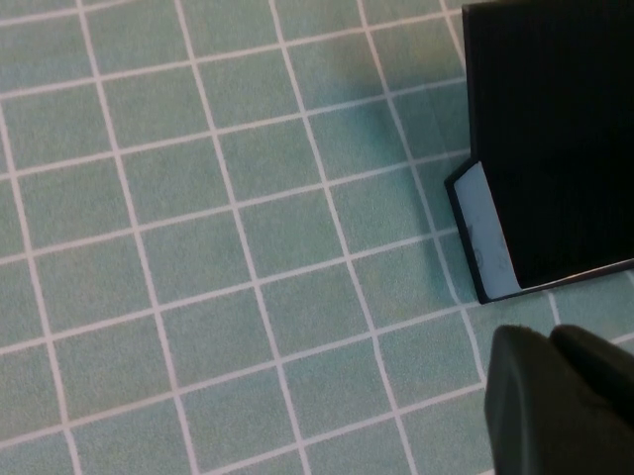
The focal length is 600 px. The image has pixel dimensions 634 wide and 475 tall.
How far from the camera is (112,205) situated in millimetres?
290

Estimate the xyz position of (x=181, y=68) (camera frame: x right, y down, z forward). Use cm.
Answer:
(-6.8, -9.1, 31.0)

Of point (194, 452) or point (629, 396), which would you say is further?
point (194, 452)

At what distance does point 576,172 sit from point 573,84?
0.128 ft

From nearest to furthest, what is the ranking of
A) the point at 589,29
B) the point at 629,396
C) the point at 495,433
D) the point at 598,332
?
the point at 629,396 → the point at 495,433 → the point at 589,29 → the point at 598,332

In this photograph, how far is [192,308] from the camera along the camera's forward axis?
283 millimetres

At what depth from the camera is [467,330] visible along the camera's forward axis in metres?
0.30

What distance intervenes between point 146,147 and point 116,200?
1.19 inches

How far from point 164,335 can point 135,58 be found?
143mm

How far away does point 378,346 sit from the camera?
0.29 meters

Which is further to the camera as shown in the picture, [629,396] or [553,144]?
[553,144]

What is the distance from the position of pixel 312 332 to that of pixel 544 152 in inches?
5.31

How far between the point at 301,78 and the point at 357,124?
3.8cm

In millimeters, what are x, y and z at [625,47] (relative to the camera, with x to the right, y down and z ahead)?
(140, -89, 270)

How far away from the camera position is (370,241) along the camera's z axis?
11.82 inches

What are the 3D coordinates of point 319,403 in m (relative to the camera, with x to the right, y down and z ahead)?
(0.003, 0.074, 0.280)

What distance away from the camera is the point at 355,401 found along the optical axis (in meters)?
0.28

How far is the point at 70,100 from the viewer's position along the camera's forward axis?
11.78 inches

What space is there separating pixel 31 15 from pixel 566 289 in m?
0.31

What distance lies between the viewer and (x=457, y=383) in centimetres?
29.0

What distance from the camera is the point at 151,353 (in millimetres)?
276

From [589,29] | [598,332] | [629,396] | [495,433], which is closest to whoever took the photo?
[629,396]
